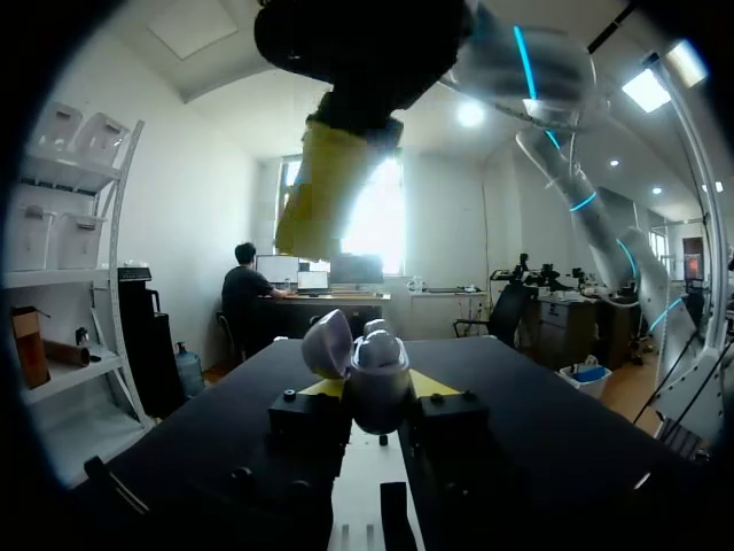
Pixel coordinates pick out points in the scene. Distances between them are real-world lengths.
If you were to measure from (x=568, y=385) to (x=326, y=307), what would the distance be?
2040 mm

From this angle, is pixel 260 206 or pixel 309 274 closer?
pixel 309 274

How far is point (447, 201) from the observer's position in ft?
9.294

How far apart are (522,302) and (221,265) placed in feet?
9.003

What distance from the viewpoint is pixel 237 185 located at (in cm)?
240.3

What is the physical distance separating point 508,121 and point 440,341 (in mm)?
2659

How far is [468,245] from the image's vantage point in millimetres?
2834

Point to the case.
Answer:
(379, 365)

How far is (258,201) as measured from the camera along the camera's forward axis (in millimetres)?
2934

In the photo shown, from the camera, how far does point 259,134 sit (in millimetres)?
2205

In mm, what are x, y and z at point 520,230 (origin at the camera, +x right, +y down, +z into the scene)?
(1692, -603, 2477)

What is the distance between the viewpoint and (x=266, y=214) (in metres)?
2.933

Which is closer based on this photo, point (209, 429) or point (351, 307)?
point (209, 429)

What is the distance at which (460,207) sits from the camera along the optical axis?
2831 mm

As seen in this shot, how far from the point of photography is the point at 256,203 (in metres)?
2.872

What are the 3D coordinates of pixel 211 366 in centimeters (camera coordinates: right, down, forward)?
(-169.0, 87.2, 191.3)

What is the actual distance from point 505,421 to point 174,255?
2.323 metres

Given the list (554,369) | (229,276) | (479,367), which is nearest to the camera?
(479,367)
